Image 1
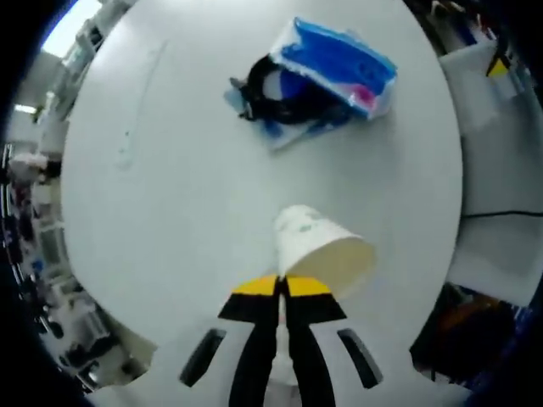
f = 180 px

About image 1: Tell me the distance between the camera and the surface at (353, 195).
about 20.2 centimetres
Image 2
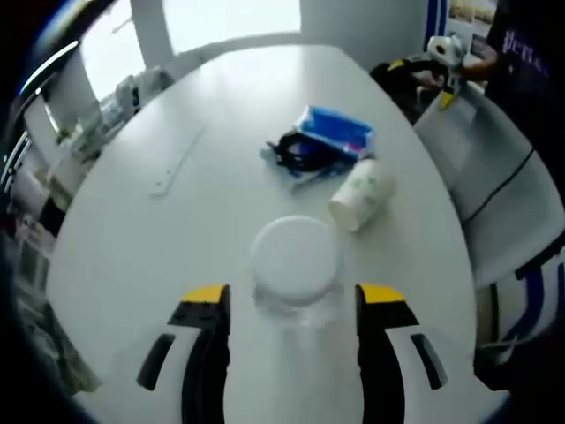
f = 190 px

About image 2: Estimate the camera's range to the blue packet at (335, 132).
about 30.6 centimetres
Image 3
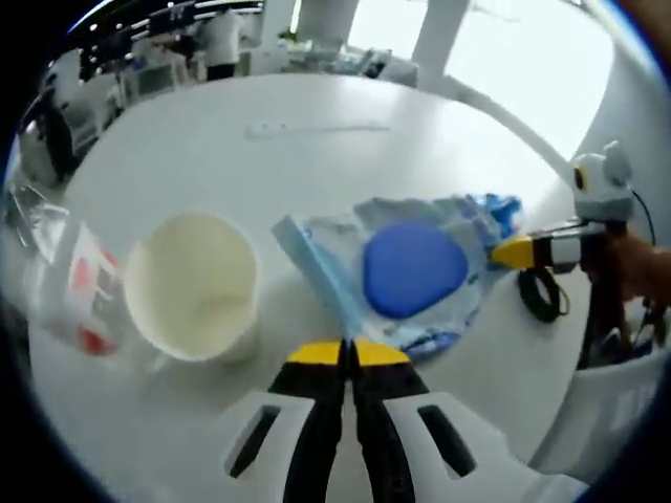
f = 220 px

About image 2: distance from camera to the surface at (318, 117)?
about 31.2 centimetres
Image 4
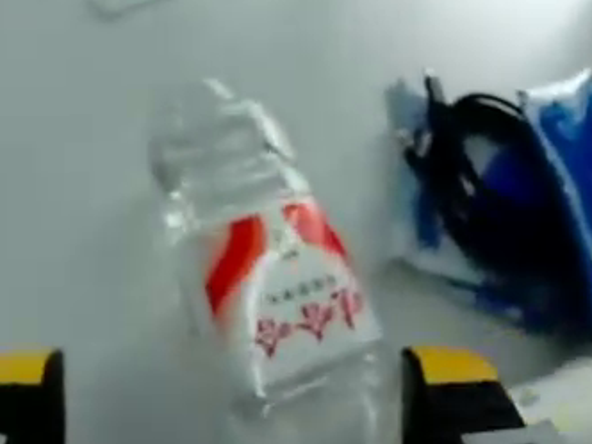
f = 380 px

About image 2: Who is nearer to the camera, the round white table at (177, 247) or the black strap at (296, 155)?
the round white table
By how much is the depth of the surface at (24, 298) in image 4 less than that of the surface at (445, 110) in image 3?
62.9 centimetres
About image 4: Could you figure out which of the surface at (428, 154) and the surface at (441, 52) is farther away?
the surface at (441, 52)
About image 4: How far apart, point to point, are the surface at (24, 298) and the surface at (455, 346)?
about 19.3 centimetres
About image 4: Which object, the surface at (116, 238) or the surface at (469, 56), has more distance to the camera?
the surface at (469, 56)
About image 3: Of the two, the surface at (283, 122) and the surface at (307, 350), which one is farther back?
the surface at (283, 122)
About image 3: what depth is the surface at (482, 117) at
about 108.1 centimetres
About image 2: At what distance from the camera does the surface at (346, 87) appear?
about 54.4 centimetres
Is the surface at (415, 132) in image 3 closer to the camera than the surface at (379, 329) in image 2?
no
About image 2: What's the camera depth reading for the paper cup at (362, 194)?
about 21.6 centimetres
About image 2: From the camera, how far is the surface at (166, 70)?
about 83.0 centimetres
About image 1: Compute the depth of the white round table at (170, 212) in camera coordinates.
about 22.7 centimetres
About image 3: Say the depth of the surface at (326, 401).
about 6.2 centimetres
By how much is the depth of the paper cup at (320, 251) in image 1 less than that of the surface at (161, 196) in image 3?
9.2 centimetres
